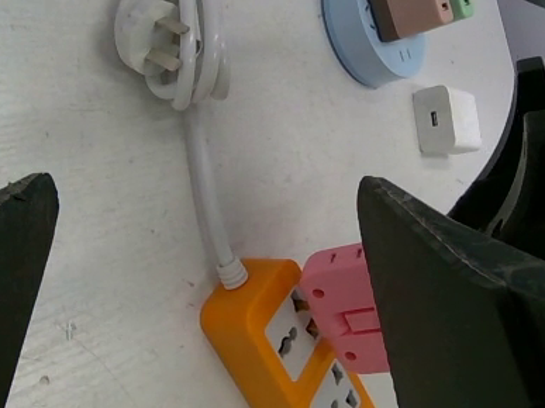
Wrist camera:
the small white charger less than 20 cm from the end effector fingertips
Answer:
Nope
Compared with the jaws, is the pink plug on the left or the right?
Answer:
right
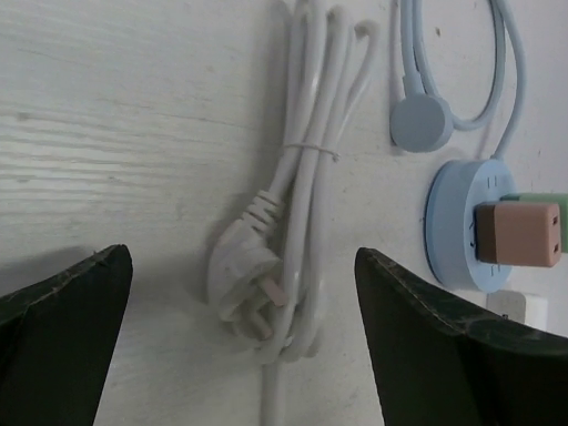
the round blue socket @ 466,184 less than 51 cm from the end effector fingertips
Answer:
Yep
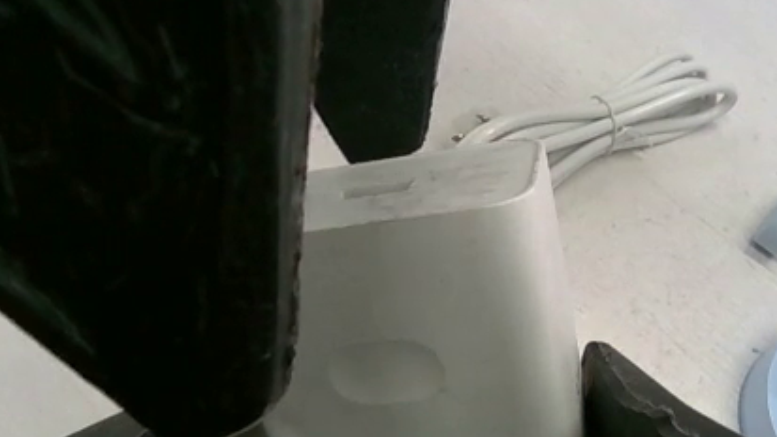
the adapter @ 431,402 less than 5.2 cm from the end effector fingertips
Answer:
Yep
